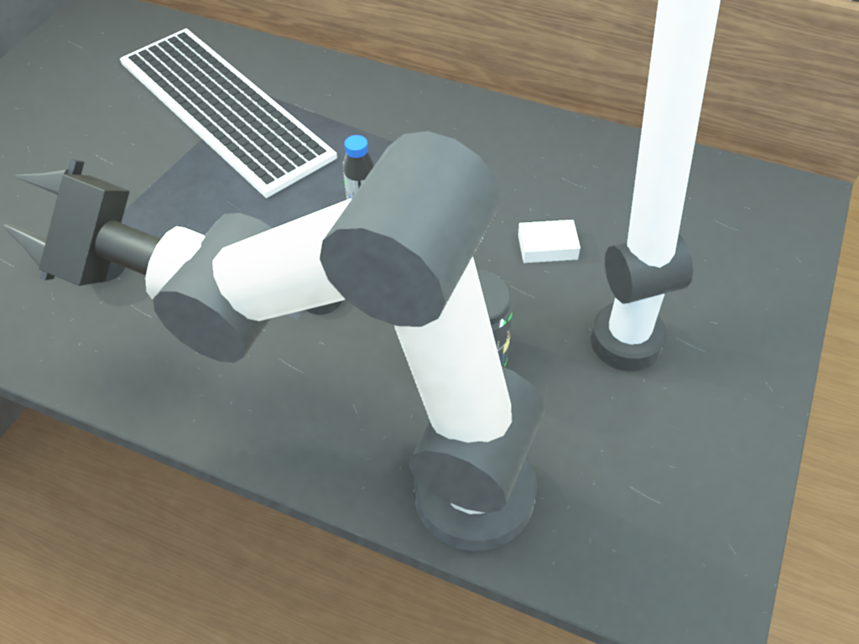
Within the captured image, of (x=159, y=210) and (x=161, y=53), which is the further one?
(x=161, y=53)

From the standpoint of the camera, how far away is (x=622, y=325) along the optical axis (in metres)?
1.027

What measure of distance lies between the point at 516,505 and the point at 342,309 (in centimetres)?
36.4

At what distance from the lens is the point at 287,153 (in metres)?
1.295

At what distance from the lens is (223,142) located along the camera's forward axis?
1.308 meters

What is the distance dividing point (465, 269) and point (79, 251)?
16.95 inches

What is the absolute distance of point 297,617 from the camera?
154.2 cm

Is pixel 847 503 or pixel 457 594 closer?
pixel 457 594

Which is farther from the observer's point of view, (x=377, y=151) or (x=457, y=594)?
(x=457, y=594)

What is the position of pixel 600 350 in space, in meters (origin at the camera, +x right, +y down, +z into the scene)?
(0.212, 0.035, 1.059)

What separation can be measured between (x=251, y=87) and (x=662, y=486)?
898 mm

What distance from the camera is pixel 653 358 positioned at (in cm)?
105.0

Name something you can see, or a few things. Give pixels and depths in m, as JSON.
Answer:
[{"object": "keyboard", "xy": [229, 112], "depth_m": 1.351}]

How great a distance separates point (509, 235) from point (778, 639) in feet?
2.952

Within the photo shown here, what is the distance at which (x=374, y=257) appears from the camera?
61.1 cm

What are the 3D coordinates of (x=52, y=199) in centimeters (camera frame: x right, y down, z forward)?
(-55.6, -18.0, 126.0)

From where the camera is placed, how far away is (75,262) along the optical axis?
0.866m

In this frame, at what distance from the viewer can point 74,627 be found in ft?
5.037
